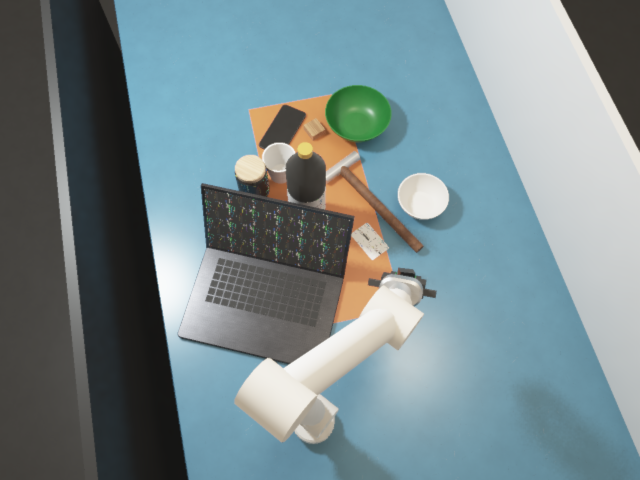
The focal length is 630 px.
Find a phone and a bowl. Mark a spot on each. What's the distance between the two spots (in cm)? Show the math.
Phone: pixel (283, 126), depth ≈ 165.3 cm
Bowl: pixel (358, 113), depth ≈ 167.5 cm
Difference across the image ≈ 20.3 cm
Depth difference = 167.5 − 165.3 = 2.2 cm
Total distance = √(difference across the image² + depth difference²) = √(20.3² + 2.2²) = 20.4 cm
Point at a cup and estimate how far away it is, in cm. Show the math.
Pixel: (277, 161)
Edges: (271, 178), (281, 143)
Size in pixels = √((281 − 271)² + (178 − 143)²) = 36 px
Physical size ≈ 9.2 cm
Distance from the camera = focal length × physical size ÷ size in pixels = 630 × 9.2 ÷ 36 = 161.0 cm
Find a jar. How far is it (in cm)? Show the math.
Pixel: (252, 175)
Edges: (236, 178), (267, 174)
Size in pixels = √((267 − 236)² + (178 − 174)²) = 31 px
Physical size ≈ 7.3 cm
Distance from the camera = focal length × physical size ÷ size in pixels = 630 × 7.3 ÷ 31 = 148.4 cm
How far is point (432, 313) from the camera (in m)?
1.460
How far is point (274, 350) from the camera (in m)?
1.411
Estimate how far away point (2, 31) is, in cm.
266.4
